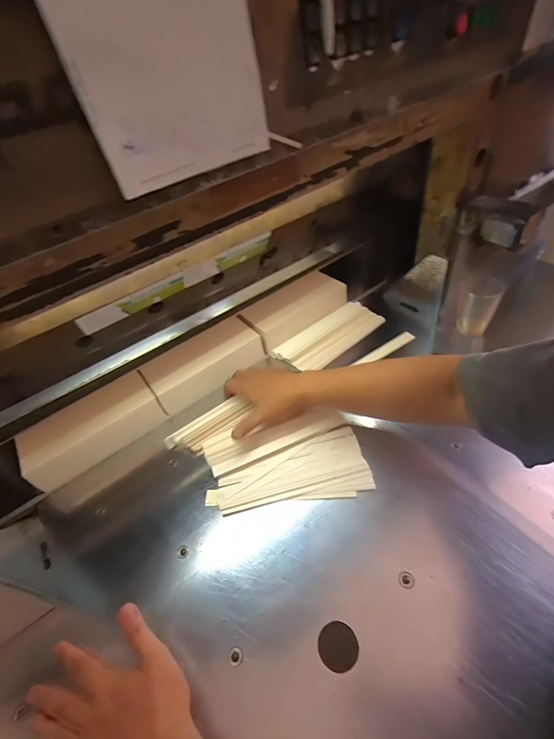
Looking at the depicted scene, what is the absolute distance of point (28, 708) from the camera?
1.176ft

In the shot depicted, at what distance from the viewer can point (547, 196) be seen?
25.07 inches

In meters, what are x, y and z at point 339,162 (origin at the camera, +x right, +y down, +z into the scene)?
(0.073, -0.238, 0.394)

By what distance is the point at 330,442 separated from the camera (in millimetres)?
528

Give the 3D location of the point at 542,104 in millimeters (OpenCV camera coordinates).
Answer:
(488, -487, 628)

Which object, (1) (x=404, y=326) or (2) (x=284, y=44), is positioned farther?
(1) (x=404, y=326)

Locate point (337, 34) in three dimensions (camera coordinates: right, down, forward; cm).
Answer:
(4.8, -26.8, 27.4)

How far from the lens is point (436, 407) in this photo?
0.417m

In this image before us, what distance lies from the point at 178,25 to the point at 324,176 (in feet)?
0.704

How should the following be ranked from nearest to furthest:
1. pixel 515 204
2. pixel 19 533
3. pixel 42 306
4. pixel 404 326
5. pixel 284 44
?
pixel 284 44 < pixel 42 306 < pixel 19 533 < pixel 515 204 < pixel 404 326

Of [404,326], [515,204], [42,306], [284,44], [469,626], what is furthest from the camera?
[404,326]

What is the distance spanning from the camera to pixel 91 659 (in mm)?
364

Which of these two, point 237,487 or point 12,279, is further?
point 237,487

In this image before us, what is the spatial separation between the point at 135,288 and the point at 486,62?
0.475 m

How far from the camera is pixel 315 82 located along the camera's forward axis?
0.288 metres

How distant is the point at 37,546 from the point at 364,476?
1.508 feet

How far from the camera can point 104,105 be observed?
0.210m

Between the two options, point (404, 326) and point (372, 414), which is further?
point (404, 326)

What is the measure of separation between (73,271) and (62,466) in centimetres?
37.4

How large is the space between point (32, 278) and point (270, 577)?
0.401 m

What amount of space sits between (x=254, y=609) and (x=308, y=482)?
0.541ft

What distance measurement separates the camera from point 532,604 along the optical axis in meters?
0.351

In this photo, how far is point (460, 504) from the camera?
0.429m
